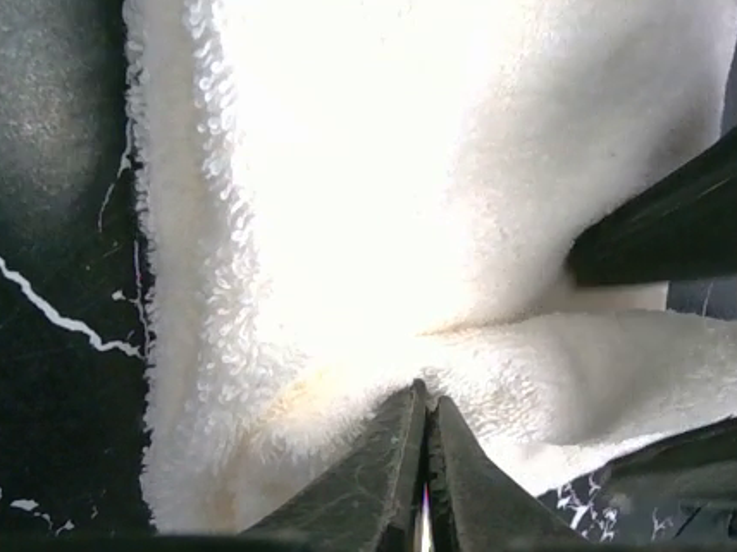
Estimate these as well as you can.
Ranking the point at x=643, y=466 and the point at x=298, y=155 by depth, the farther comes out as the point at x=643, y=466.
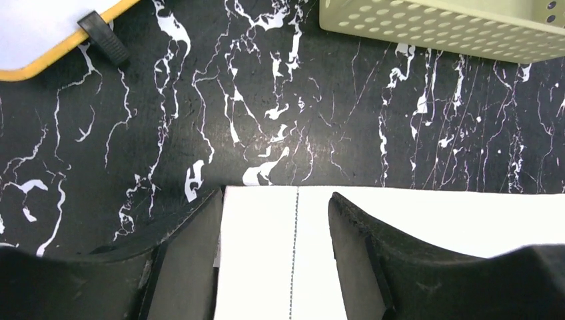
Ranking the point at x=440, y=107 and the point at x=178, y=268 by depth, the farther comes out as the point at x=440, y=107.
